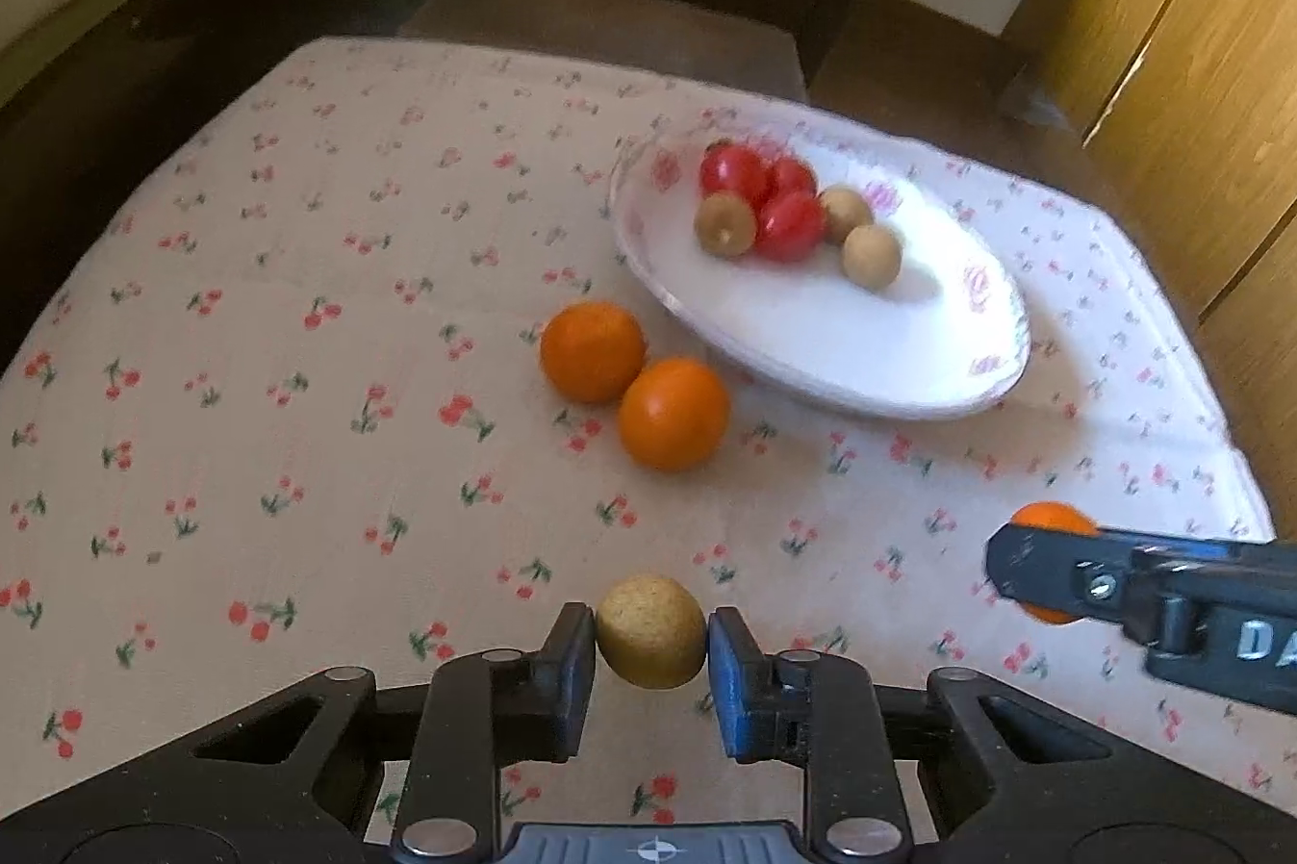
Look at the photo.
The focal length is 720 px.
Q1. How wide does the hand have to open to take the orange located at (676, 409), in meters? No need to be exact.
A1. Probably around 0.03 m.

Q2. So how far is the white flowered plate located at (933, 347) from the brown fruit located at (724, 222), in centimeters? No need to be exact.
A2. Straight line: 10 cm.

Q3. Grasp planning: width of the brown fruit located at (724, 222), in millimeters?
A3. Maybe 24 mm.

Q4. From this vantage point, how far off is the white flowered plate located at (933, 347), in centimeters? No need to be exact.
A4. The camera is 29 cm from the white flowered plate located at (933, 347).

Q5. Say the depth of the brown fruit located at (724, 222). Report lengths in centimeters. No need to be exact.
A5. 27 cm or so.

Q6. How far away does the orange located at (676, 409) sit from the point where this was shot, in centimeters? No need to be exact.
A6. I'd estimate 21 cm.

